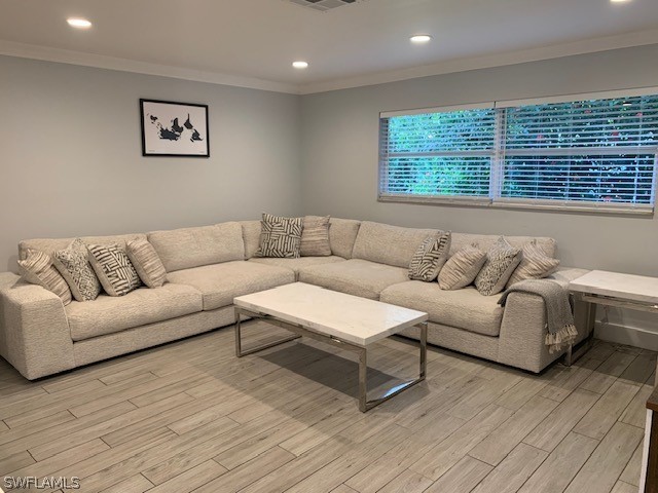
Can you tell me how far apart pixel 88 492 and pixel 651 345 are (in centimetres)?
391

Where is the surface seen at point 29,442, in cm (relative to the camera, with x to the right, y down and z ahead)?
(-156, 102, 253)

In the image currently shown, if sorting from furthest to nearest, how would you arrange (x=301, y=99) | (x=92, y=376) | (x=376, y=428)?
1. (x=301, y=99)
2. (x=92, y=376)
3. (x=376, y=428)

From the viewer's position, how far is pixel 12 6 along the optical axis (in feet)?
9.54

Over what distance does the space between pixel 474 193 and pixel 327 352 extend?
2.12 metres

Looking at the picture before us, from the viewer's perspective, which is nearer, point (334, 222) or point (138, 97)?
point (138, 97)

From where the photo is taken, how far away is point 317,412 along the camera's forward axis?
284 cm

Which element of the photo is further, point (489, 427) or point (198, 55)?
point (198, 55)

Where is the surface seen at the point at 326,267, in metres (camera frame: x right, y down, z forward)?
(-0.03, 0.21, 4.73)

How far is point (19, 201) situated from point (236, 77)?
8.16 feet

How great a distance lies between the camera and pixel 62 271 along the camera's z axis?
3.53 metres

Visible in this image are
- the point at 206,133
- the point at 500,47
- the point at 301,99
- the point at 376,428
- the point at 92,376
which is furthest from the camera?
the point at 301,99

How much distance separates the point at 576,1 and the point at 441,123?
6.69 feet

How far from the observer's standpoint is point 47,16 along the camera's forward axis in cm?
312

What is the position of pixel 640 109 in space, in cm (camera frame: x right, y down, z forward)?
(234, -103, 364)

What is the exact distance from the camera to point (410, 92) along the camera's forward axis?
4938 millimetres

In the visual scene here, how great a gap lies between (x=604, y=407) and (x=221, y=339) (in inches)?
110

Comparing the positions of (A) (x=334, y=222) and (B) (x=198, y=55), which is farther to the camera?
(A) (x=334, y=222)

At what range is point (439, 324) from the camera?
12.2ft

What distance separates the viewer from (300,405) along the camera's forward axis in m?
2.92

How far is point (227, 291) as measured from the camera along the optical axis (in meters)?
4.18

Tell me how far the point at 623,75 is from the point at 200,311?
12.4ft

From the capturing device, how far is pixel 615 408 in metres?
2.87
